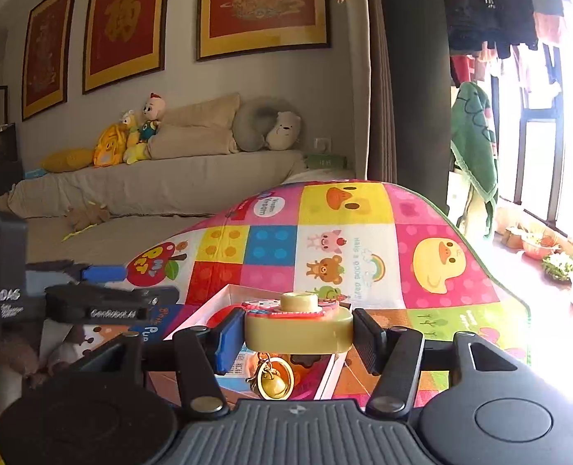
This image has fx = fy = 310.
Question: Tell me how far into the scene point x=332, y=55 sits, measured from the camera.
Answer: 1.276 m from the camera.

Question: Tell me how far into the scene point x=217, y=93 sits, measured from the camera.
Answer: 1.440 m from the camera.

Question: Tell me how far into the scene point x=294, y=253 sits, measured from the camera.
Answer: 0.595 m from the camera.

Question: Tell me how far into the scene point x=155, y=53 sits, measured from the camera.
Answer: 1.421 m from the camera.

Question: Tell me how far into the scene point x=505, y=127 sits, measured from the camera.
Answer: 2.461 m from the camera.

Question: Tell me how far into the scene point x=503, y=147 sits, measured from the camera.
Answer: 2.545 m from the camera.

